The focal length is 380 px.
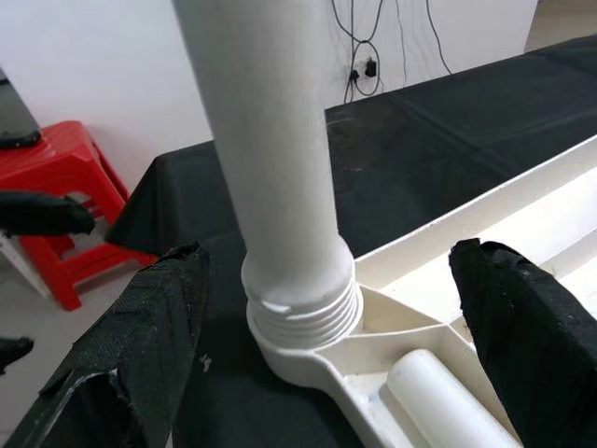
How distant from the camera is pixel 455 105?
0.43 m

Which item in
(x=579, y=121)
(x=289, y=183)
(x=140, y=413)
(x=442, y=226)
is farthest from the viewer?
(x=579, y=121)

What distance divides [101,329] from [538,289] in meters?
0.08

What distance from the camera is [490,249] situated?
9.1 centimetres

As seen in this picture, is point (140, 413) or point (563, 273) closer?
point (140, 413)

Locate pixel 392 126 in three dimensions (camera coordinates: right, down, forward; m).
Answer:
(0.099, -0.098, 0.401)

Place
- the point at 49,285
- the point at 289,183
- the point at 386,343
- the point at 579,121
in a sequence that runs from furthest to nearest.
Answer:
the point at 49,285, the point at 579,121, the point at 386,343, the point at 289,183

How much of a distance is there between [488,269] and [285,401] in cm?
13.9

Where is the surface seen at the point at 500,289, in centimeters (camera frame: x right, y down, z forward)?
(4.2, 1.5, 7.9)

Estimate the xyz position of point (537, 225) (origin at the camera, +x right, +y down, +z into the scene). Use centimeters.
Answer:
(16.4, 0.5, 25.9)

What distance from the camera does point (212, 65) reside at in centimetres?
10.7

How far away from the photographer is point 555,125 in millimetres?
374

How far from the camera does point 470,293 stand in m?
0.09

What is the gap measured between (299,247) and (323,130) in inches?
1.80

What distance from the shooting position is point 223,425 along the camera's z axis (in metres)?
0.18

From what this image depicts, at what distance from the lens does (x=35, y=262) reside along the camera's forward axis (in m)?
1.09

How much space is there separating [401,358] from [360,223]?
0.425ft

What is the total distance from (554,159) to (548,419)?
26.7 centimetres

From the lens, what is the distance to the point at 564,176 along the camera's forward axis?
28.8 centimetres

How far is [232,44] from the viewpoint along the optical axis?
0.334 feet

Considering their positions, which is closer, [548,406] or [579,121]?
[548,406]

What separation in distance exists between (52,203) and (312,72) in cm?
15.9

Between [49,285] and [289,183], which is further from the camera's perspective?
[49,285]
